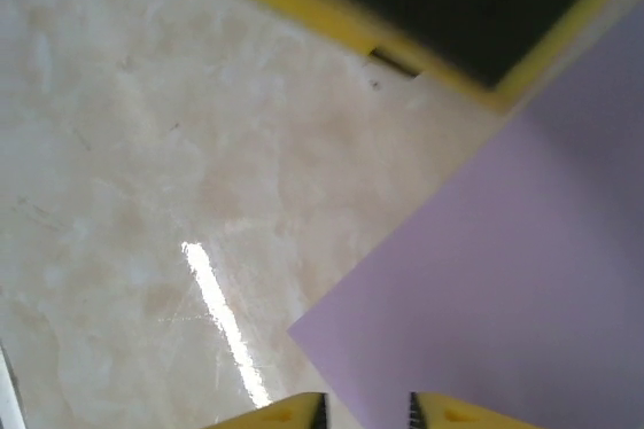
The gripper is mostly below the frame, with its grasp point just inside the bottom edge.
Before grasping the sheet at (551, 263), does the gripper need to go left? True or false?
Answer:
False
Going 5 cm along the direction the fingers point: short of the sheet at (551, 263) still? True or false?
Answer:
True
